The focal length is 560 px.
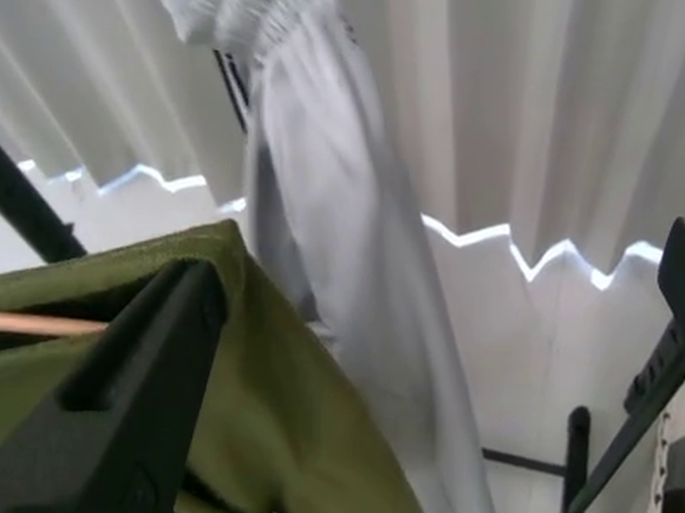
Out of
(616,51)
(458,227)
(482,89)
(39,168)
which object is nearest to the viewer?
(616,51)

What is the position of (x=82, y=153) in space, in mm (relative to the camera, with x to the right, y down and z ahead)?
(-698, -282, 1607)

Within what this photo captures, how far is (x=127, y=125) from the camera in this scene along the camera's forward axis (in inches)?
60.34

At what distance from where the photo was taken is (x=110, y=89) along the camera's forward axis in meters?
1.418

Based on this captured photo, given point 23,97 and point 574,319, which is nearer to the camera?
point 574,319

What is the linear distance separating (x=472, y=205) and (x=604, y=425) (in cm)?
56.2

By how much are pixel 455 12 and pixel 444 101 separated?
0.638ft

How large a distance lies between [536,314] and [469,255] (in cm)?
23.1

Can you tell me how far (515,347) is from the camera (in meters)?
1.173

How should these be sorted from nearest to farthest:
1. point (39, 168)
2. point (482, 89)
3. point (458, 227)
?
point (482, 89) → point (458, 227) → point (39, 168)

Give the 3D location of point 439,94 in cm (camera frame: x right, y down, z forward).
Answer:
(19.5, -32.3, 109.4)

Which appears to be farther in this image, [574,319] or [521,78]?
[574,319]

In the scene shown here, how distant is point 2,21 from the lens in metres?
1.330

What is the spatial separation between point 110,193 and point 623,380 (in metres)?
1.430

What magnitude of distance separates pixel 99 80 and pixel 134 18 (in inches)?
11.26

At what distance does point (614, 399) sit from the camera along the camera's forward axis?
104.7 cm

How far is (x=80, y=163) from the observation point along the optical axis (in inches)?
66.41

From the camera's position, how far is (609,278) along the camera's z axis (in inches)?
48.80

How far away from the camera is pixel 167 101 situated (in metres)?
1.334

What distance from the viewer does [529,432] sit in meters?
1.048

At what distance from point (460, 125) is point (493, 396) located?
22.01 inches

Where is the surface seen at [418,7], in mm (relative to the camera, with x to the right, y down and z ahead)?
(137, -441, 974)

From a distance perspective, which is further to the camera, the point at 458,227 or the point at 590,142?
the point at 458,227
